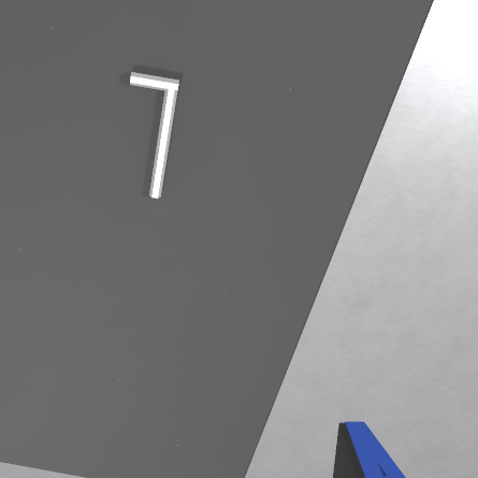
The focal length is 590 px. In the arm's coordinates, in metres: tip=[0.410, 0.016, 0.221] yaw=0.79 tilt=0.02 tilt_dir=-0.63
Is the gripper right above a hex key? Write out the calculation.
Hex key: pixel (164, 124)
Going straight down, the gripper lands at: (172, 139)
Gap right in the image ≈ -0.005 m
Gap up in the image ≈ 0.012 m
Image right, in the arm's axes = (cos(yaw), sin(yaw)) = (cos(0.79), sin(0.79)) = (0.704, 0.710)
Image up, in the arm's axes = (-sin(yaw), cos(yaw)) = (-0.710, 0.704)
Move = gap right × image right + gap up × image up = -0.005 × (0.704, 0.710) + 0.012 × (-0.710, 0.704) = (-0.012, 0.005) m
New position = tip + move = (0.410, 0.016) + (-0.012, 0.005) = (0.398, 0.021) m
Length of the move = √((-0.012)² + 0.005²) = 0.013 m
Lined up (within 0.02 m)? 0.013 < 0.02, so yes
